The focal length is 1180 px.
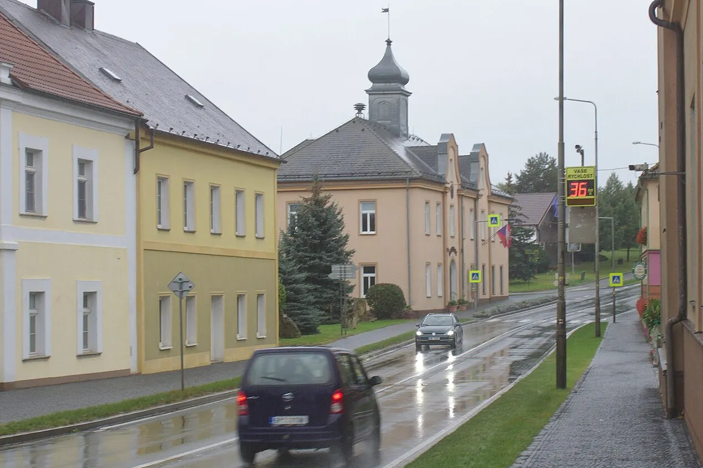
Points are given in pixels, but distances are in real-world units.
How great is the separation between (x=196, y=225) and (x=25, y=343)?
33.0 feet

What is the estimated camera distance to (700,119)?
1254 cm

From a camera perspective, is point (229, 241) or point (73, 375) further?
point (229, 241)

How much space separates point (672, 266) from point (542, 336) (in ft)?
110

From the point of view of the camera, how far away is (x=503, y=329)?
57.6 metres

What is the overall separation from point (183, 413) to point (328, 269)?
30974mm

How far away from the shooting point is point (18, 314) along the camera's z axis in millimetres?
28500

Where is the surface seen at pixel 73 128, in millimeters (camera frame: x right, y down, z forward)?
(-7325, -2768, 31073)

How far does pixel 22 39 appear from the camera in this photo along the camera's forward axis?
31720 millimetres

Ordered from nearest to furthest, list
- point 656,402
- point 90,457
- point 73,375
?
point 90,457
point 656,402
point 73,375

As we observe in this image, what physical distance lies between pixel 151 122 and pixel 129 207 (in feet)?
9.50

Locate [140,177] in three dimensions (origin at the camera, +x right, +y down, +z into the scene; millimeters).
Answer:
(-6172, -1645, 34540)

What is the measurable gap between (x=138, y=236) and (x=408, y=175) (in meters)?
36.0

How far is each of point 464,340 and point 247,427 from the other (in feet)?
117

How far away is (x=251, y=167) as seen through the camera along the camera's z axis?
4228 centimetres

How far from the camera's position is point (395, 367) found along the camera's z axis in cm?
3807

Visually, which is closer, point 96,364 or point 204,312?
point 96,364

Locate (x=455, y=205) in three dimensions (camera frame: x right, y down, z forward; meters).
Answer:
(6.84, -1.86, 77.28)

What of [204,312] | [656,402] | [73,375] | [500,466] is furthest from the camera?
[204,312]

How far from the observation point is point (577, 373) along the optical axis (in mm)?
31062

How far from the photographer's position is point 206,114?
4219 cm

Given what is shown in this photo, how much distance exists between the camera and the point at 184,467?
15.7 m
